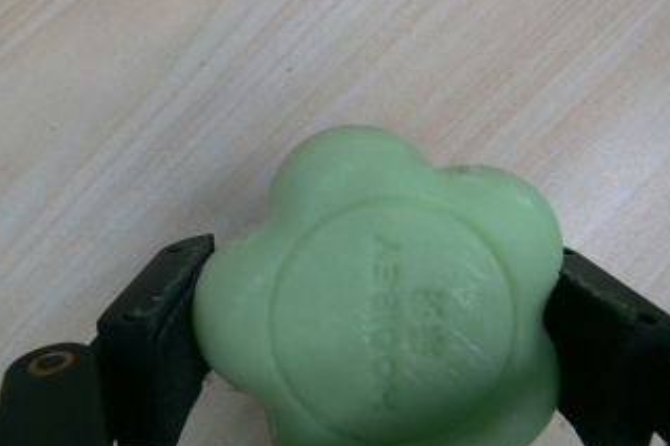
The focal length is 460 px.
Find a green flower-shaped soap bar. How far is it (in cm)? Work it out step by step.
Pixel: (370, 301)
Opposite edges: (196, 303), (540, 314)
Size in pixels = √((540 - 196)² + (314 - 303)²) = 344 px
Physical size ≈ 5.7 cm
Distance from the camera = focal length · physical size / size in pixels = 460 · 5.7 / 344 = 7.6 cm
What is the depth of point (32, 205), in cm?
13.1
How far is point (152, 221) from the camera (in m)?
0.131
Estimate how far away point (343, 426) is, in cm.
7.3
